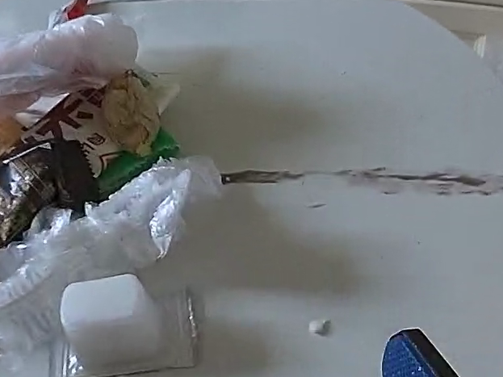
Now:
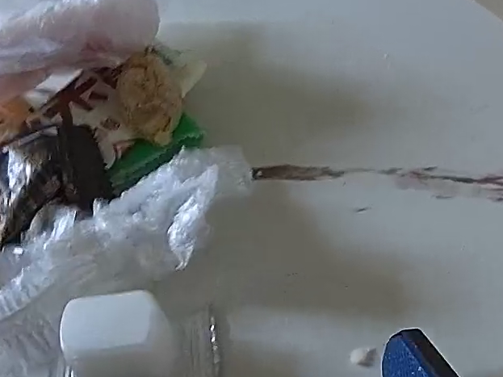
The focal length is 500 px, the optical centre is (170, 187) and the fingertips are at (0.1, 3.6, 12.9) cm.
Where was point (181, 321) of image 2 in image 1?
[163, 301]
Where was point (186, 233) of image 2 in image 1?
[165, 226]
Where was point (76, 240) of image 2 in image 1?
[71, 235]
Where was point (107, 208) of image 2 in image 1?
[97, 209]
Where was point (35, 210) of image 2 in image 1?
[34, 212]
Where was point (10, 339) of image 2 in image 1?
[18, 319]
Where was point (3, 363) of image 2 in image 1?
[12, 340]
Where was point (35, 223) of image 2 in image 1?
[36, 223]
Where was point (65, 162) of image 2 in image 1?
[59, 172]
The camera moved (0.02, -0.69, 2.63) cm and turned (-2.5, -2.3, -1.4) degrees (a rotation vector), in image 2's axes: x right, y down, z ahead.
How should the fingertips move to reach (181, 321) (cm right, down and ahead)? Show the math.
Match in image 1: (163, 301)
Lens distortion: small
With the camera's turn undone = (163, 301) rotated by (2.5, 2.3, 1.4) degrees = (181, 278)
Disparity in y = 278 - 321 = -43 px
Pixels from centre = 278 - 187 = 91 px
Depth = (focal length * move down - pixels from centre * move ahead) / disparity = (500 * (-0.69) - 91 * 2.63) / (-43) = (-345 - 239.33) / (-43) = -584.33 / (-43) = 13.6 cm
Right of the camera = (x - centre x) * depth / focal length = (181 - 170) * 13.6 / 500 = 0.3 cm
Down from the camera = (y - centre y) * depth / focal length = (321 - 187) * 13.6 / 500 = 3.6 cm
From the fingertips = (right, down, depth) - fingertips = (0.3, 3.6, 13.6) - (0.1, 3.6, 12.9) = (0.2, 0.0, 0.7) cm
Between the fingers? maybe
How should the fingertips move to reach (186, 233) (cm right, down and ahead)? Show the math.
Match in image 1: (165, 226)
Lens distortion: small
With the camera's turn undone = (165, 226) rotated by (2.5, 2.3, 1.4) degrees = (184, 204)
Disparity in y = 204 - 233 = -29 px
Pixels from centre = 204 - 187 = 17 px
Depth = (focal length * move down - pixels from centre * move ahead) / disparity = (500 * (-0.69) - 17 * 2.63) / (-29) = (-345 - 44.71) / (-29) = -389.71 / (-29) = 13.4 cm
Right of the camera = (x - centre x) * depth / focal length = (186 - 170) * 13.4 / 500 = 0.4 cm
Down from the camera = (y - centre y) * depth / focal length = (233 - 187) * 13.4 / 500 = 1.2 cm
From the fingertips = (right, down, depth) - fingertips = (0.4, 1.2, 13.4) - (0.1, 3.6, 12.9) = (0.3, -2.4, 0.5) cm
Between the fingers? no
